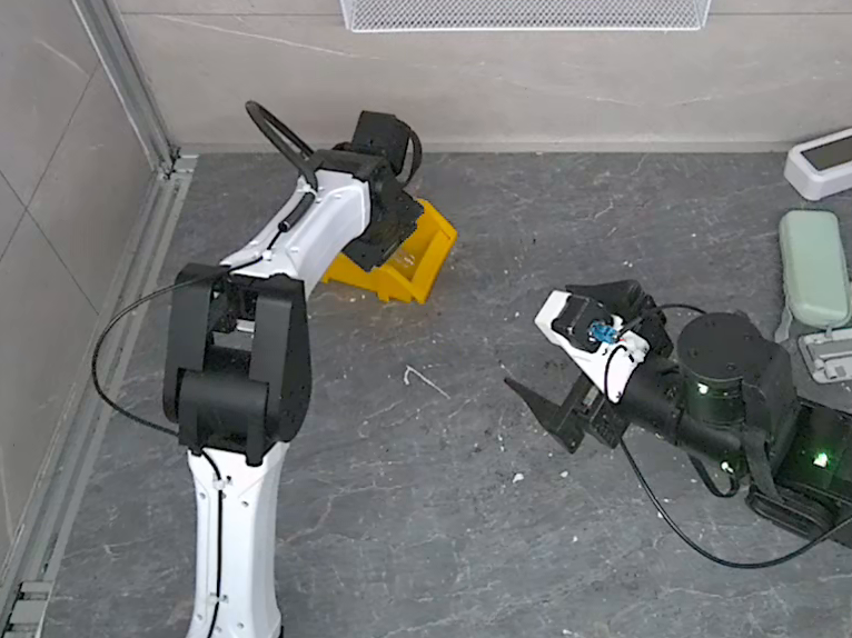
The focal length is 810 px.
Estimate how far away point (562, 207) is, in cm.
117.1
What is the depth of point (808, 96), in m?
1.207
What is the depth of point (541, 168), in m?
1.221
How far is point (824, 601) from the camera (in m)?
0.825
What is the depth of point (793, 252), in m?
1.073
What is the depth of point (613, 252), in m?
1.114
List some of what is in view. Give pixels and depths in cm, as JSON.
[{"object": "mint green case", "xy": [815, 262], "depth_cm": 106.2}, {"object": "white box with grey screen", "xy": [831, 162], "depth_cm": 116.2}]
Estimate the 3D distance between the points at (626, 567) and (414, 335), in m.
0.374
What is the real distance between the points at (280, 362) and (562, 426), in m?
0.215
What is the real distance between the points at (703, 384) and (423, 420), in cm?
50.3
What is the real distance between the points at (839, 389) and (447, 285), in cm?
50.6
